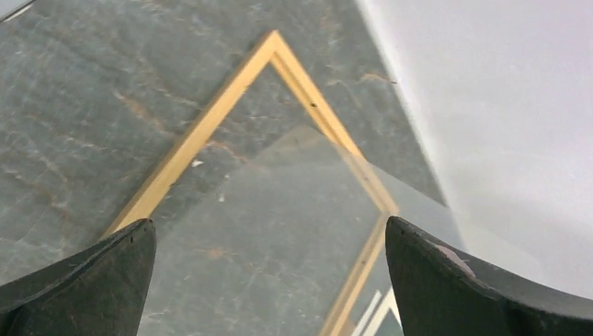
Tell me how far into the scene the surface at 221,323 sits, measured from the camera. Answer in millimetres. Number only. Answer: 415
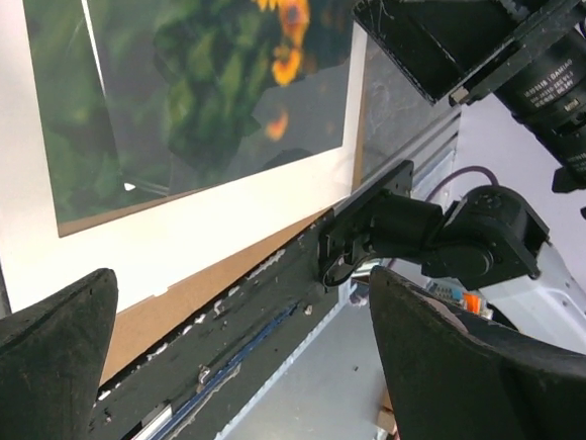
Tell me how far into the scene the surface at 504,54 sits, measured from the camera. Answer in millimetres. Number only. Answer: 261
